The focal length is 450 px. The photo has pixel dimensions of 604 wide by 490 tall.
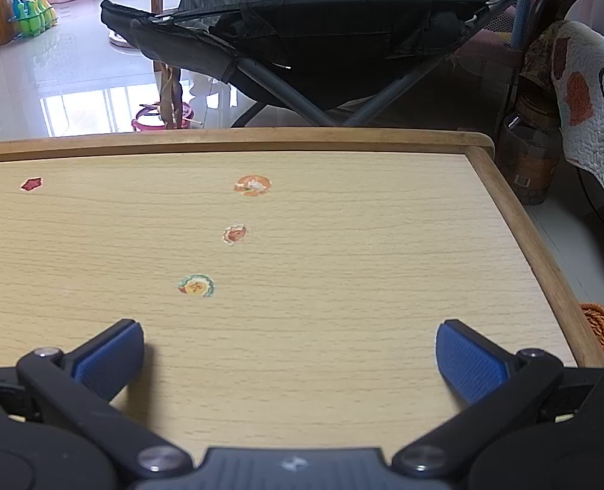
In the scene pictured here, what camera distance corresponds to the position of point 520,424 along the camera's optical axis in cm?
6.7

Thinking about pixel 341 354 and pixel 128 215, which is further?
pixel 128 215

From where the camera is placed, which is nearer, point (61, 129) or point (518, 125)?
point (518, 125)

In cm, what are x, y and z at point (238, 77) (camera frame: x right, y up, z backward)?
(-9.3, 24.5, -62.1)

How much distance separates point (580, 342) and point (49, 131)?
148.8 cm

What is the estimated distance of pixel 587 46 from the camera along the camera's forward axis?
727mm

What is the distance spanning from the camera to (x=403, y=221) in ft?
0.68

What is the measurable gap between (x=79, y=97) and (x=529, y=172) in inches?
58.37

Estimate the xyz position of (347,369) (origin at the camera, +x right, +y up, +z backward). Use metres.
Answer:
(0.015, -0.042, -0.149)

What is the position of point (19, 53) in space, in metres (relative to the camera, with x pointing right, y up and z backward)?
(-1.590, 1.058, -1.985)

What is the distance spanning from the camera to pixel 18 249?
0.19 meters

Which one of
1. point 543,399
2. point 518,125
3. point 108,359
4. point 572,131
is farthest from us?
point 518,125

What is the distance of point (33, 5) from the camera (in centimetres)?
218.7

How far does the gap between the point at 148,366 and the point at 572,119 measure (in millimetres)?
935

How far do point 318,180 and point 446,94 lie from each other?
1.04 metres

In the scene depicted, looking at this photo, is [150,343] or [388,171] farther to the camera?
[388,171]

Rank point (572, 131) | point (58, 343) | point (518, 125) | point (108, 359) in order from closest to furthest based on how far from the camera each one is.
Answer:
point (108, 359) < point (58, 343) < point (572, 131) < point (518, 125)

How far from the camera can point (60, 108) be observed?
1.38m

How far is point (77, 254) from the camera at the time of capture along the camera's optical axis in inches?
7.36

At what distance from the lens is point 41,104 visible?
4.663 ft

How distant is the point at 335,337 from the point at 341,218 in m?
0.07

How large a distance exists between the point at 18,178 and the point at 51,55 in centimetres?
218.1

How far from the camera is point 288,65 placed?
0.57 metres
